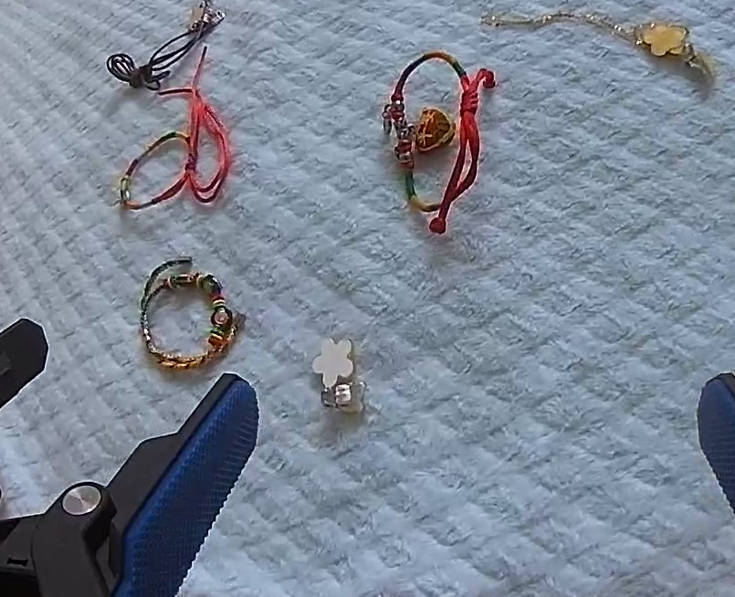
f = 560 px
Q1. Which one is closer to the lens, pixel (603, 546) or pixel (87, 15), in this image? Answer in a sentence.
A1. Of pixel (603, 546) and pixel (87, 15), the one in front from the camera's view is pixel (603, 546).

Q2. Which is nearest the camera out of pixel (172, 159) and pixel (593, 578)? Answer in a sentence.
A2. Depth-wise, of pixel (172, 159) and pixel (593, 578), the nearer is pixel (593, 578).

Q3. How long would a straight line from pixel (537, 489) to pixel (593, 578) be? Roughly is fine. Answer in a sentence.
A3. The real-world distance between pixel (537, 489) and pixel (593, 578) is approximately 4 cm.

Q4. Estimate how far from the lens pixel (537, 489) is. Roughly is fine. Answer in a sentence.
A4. The range from the camera to pixel (537, 489) is 18 cm.

